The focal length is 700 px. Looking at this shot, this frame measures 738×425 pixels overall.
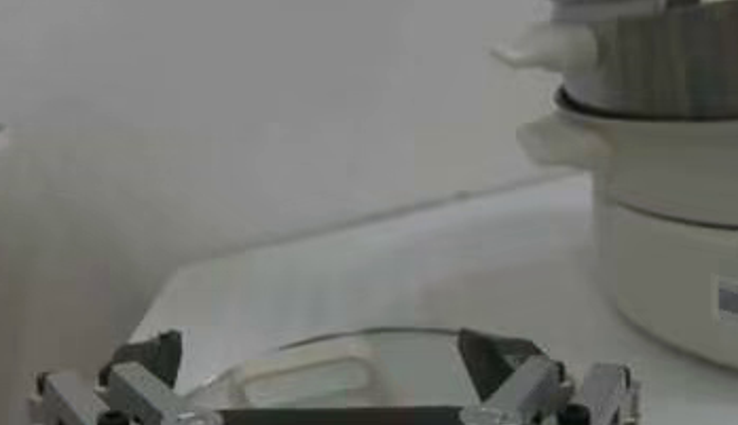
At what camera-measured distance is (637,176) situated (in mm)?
399

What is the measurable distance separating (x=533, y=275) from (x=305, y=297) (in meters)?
0.199

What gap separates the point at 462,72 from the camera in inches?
29.79

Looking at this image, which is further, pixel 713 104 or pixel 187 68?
pixel 187 68

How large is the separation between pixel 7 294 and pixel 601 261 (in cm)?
69.1

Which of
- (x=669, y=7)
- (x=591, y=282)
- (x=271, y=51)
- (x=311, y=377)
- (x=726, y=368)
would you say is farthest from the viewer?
(x=271, y=51)

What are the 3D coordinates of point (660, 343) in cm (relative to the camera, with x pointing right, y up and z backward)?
(17.6, -7.9, -45.0)

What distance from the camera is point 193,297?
0.695m

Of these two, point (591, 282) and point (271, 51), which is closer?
point (591, 282)

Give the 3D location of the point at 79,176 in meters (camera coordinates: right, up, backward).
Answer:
(-0.340, 0.042, -0.780)

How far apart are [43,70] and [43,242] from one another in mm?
206

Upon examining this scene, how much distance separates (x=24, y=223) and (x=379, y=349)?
0.511 metres

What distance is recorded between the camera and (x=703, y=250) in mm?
381

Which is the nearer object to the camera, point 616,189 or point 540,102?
point 616,189

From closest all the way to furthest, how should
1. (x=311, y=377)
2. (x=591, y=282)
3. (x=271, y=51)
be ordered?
1. (x=311, y=377)
2. (x=591, y=282)
3. (x=271, y=51)

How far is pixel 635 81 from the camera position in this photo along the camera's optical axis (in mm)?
373

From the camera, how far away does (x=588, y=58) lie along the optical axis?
1.290 ft

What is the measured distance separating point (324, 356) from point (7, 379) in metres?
0.553

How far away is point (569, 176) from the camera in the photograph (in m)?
0.781

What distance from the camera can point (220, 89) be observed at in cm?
75.5

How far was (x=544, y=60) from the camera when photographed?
40.1 centimetres

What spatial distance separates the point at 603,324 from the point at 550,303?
4.7cm

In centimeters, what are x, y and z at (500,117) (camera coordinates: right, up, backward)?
(13.9, 10.4, -77.2)
